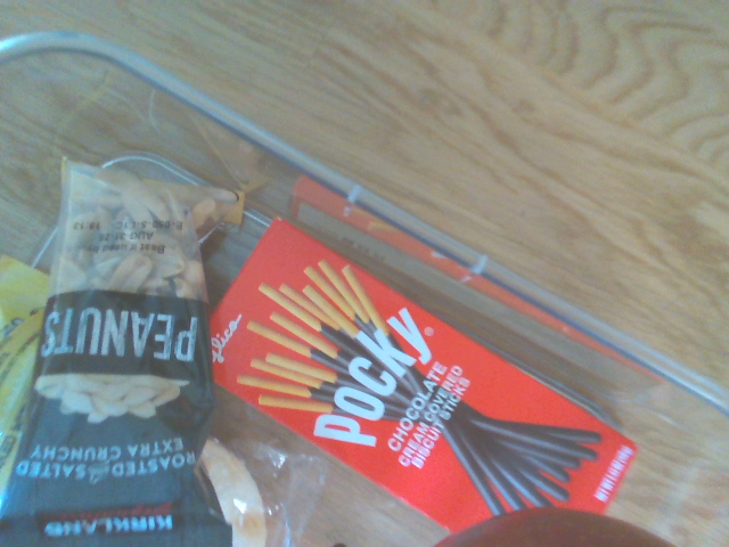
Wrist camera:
Operator: Tell me the distance between the red Pocky box located at (420, 409) and the peanut bag located at (121, 377). Answer in mm.
Robot: It's about 97 millimeters.
Operator: Kindly provide the distance between point (591, 392) and point (412, 447). Answer in mm.
Robot: I get 74 millimeters.
Operator: what is distance of the peanut bag located at (121, 377) to the camera
Answer in mm.
Robot: 204 millimeters or so.
Operator: Depth to point (431, 480), please. Answer in mm.
Robot: Maybe 235 millimeters.
Operator: I need to know if the red Pocky box located at (420, 409) is closer than 500 millimeters to the camera.
Robot: yes
